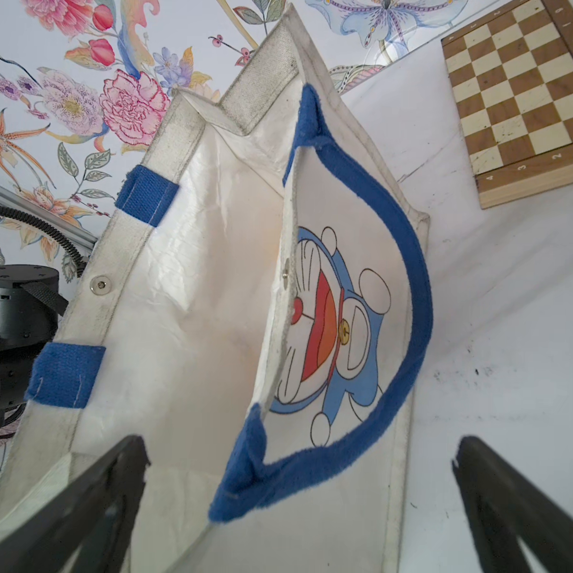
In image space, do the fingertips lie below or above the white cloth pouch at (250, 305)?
below
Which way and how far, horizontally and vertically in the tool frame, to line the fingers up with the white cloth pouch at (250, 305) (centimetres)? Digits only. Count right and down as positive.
(-5.5, 9.4)
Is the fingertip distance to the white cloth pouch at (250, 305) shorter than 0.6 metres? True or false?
true
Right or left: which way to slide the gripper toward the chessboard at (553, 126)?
right
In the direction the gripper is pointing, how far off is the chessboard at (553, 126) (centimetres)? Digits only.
25.5
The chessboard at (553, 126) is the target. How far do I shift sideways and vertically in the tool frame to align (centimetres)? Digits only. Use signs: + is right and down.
(22.8, -7.1)
